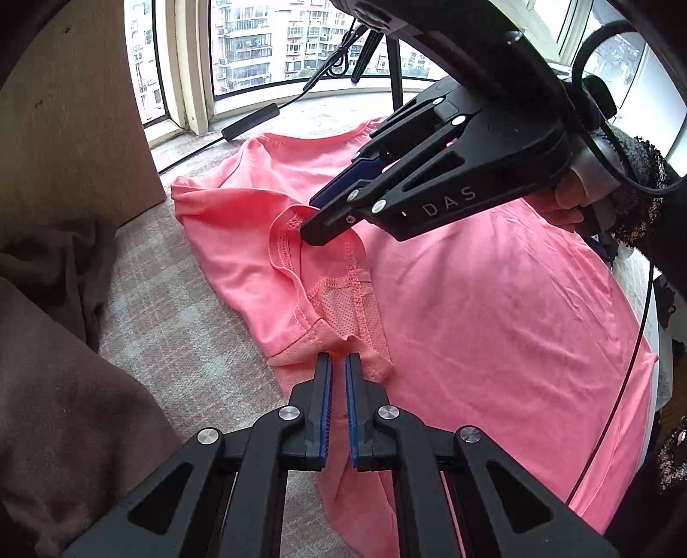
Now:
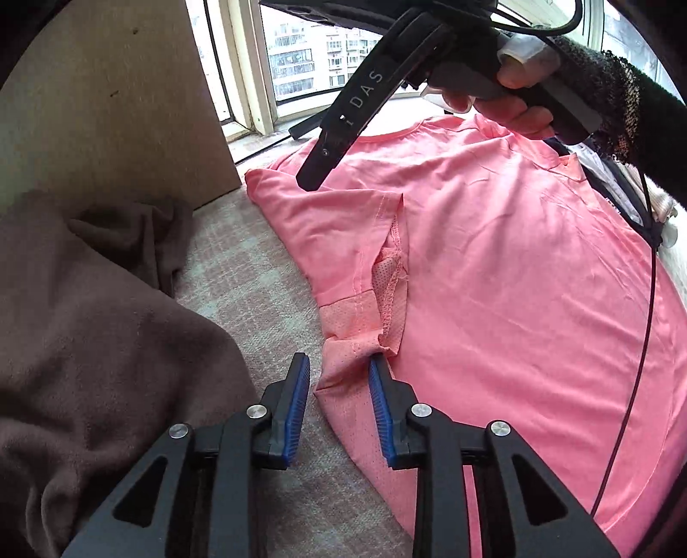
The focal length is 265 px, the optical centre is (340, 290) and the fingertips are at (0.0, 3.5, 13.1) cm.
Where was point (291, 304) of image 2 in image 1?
[211, 347]
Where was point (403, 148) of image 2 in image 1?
[344, 154]
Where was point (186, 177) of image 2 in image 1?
[109, 193]
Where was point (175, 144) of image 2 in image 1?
[97, 159]
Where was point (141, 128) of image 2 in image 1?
[65, 142]
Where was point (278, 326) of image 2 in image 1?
[200, 372]
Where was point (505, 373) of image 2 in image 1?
[440, 416]
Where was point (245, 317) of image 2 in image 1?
[167, 360]
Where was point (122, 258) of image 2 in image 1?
[46, 296]
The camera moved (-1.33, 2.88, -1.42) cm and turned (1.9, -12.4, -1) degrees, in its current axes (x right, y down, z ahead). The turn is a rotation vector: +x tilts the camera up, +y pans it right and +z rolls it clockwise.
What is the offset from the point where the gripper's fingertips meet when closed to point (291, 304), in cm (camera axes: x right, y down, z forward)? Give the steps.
Same point in image 1: (211, 347)
Lens distortion: too large to triangulate
Depth ~ 18.0 cm
Right of the camera = (x - centre x) * depth / focal length = (291 - 340) * 18.0 / 265 = -3.3 cm
Down from the camera = (y - centre y) * depth / focal length = (304 - 290) * 18.0 / 265 = 1.0 cm
Offset = (right, down, depth) - fingertips = (-3.3, 1.0, 18.0) - (0.0, 3.5, 13.1) = (-3.3, -2.5, 4.9) cm
Would the fingertips close on that exact spot? no
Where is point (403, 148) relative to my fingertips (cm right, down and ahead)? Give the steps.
Same point in image 1: (344, 154)
Lens distortion: too large to triangulate
Depth ~ 25.4 cm
Right of the camera ~ 6.9 cm
Down from the camera ~ -15.6 cm
Offset = (right, down, depth) - fingertips = (6.9, -15.6, 25.4) - (0.0, 3.5, 13.1) = (6.9, -19.1, 12.3) cm
Would the fingertips close on that exact spot? no
